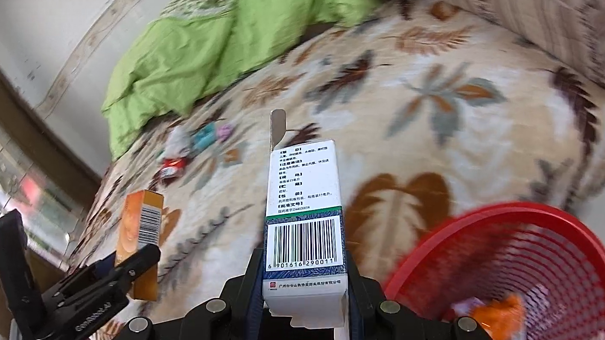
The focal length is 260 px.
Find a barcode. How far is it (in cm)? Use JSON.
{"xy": [305, 243], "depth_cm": 10.4}
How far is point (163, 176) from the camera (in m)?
0.470
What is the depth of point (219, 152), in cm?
46.2
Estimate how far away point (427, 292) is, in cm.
17.5
